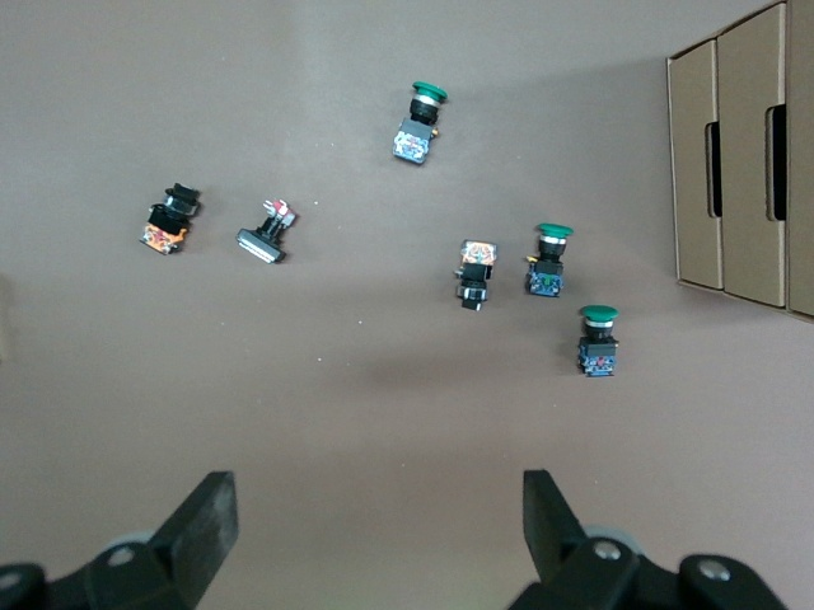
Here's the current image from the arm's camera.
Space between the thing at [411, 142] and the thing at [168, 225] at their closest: 0.217 metres
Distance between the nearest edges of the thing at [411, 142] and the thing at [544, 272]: 0.145 metres
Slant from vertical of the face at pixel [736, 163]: 1 degree
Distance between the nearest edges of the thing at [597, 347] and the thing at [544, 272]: 0.038 metres
